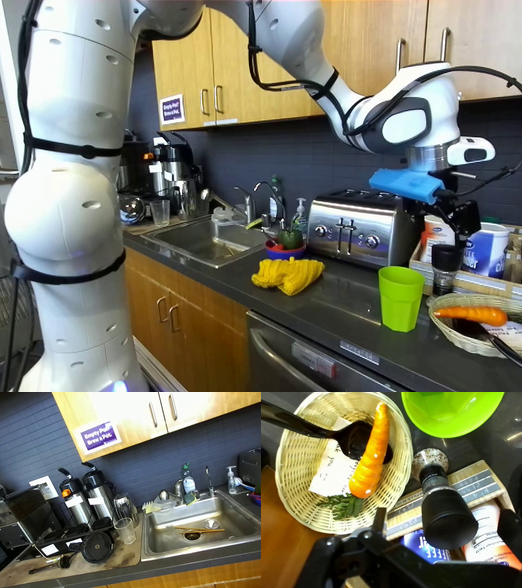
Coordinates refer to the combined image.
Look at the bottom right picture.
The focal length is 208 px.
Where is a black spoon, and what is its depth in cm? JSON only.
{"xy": [305, 426], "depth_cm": 23.3}
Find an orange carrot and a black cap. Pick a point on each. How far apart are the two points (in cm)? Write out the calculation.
Orange carrot: at (370, 463), depth ~ 26.5 cm
Black cap: at (447, 519), depth ~ 21.2 cm
Difference across the image ~ 11.0 cm
Depth difference = 26.5 - 21.2 = 5.3 cm
Straight-line distance = sqrt(difference across the image**2 + depth difference**2) = sqrt(11.0**2 + 5.3**2) = 12.2 cm
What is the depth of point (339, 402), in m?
0.246
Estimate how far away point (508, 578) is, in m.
0.088
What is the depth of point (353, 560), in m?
0.111
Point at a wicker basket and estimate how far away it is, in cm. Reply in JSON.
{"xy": [294, 497], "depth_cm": 31.3}
